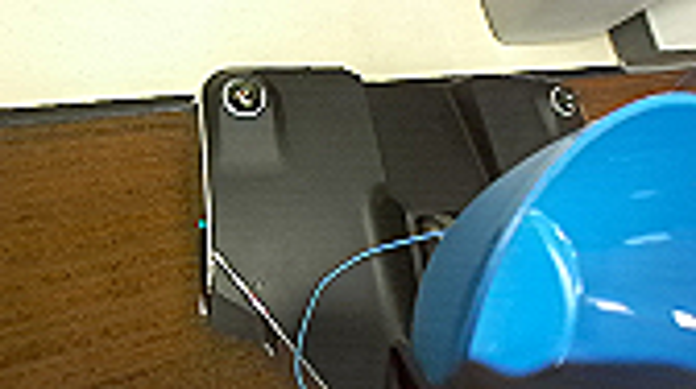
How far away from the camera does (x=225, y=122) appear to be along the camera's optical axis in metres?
0.461

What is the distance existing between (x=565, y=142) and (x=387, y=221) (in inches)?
13.00

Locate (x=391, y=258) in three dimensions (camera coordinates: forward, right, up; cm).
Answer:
(44.1, 5.1, -7.5)

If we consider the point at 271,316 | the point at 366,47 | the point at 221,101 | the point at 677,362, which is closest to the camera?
the point at 677,362

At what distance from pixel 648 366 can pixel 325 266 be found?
0.309 m

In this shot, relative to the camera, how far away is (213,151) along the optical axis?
0.446m

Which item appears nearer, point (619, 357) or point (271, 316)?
point (619, 357)

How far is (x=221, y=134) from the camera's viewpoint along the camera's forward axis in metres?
0.455

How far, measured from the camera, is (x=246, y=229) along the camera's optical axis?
1.389ft

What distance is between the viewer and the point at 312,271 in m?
0.424

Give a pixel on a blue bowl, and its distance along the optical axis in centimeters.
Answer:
[582,258], 18.2 centimeters

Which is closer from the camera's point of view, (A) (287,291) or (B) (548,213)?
(B) (548,213)

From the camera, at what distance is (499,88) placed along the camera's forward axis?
2.062 ft

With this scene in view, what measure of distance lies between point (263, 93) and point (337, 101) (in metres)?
0.102

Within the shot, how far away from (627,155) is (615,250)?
0.166 ft

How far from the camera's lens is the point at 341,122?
506 millimetres

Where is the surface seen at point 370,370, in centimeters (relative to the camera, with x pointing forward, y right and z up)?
(40.0, 2.4, -18.8)

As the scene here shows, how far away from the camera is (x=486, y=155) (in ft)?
1.917
